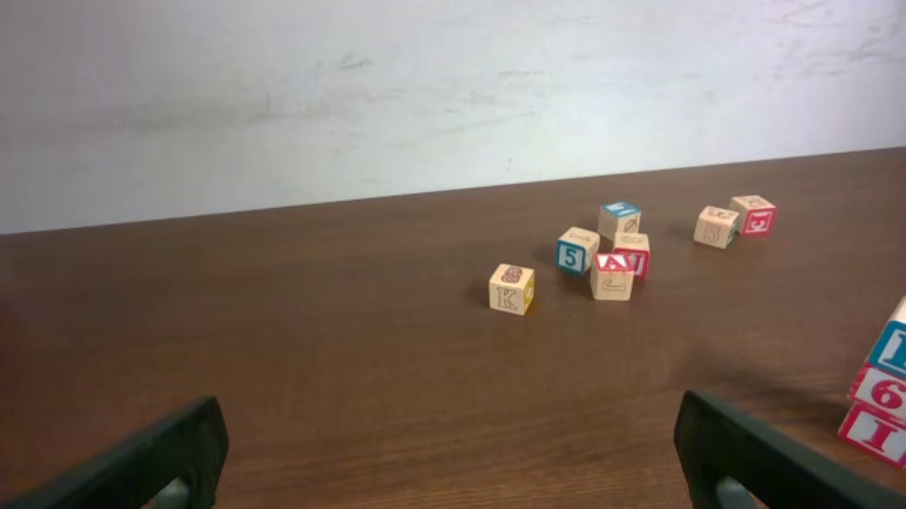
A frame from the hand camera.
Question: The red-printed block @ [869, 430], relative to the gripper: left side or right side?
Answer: right

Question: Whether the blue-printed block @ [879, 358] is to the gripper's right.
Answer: Yes.

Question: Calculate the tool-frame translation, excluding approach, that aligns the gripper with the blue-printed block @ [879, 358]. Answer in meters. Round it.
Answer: right: 0.22; down: 0.08

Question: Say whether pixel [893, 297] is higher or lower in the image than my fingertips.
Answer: Higher.

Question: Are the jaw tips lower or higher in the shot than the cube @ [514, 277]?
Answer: Lower.

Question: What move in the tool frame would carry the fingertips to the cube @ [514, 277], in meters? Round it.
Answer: right: 0.05; down: 0.11; forward: 0.26

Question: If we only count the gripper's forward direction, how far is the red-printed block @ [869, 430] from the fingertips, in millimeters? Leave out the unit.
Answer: 116

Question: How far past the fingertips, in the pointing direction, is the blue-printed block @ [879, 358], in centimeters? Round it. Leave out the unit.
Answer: 12

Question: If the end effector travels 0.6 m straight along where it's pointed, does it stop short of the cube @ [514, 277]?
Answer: No.

